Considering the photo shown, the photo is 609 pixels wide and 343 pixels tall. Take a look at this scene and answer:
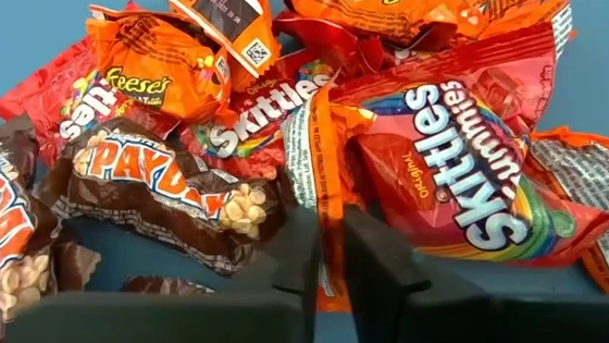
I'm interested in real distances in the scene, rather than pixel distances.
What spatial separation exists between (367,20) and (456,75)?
0.039 m

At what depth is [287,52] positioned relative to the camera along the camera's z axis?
16.1 centimetres

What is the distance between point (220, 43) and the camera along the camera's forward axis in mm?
132

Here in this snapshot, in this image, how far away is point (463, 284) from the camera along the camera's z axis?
0.203ft

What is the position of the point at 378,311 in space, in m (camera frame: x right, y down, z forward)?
(0.014, 0.027, 0.069)

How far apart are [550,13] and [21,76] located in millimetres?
235

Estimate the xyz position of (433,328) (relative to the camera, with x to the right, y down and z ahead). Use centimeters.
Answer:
(1.7, 2.1, 4.7)

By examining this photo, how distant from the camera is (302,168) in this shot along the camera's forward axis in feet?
0.348

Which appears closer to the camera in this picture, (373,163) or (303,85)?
(373,163)

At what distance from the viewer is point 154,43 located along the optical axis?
0.445 ft

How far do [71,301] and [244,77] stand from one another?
11.4cm

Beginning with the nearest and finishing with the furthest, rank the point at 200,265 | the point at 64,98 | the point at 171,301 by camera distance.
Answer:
the point at 171,301
the point at 200,265
the point at 64,98

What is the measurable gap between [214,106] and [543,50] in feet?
0.374

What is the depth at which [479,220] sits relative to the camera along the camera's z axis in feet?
0.340

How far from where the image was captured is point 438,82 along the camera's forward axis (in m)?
0.125

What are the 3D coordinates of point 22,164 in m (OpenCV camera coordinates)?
(-0.094, -0.002, 0.114)

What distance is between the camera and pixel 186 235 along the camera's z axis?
110 millimetres

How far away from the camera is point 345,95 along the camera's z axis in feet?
0.442

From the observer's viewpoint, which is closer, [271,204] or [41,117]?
[271,204]

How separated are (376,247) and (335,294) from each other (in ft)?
0.109

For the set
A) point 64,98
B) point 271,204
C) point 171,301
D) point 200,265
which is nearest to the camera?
point 171,301

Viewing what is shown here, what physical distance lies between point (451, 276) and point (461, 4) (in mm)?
132

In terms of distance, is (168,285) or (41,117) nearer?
(168,285)
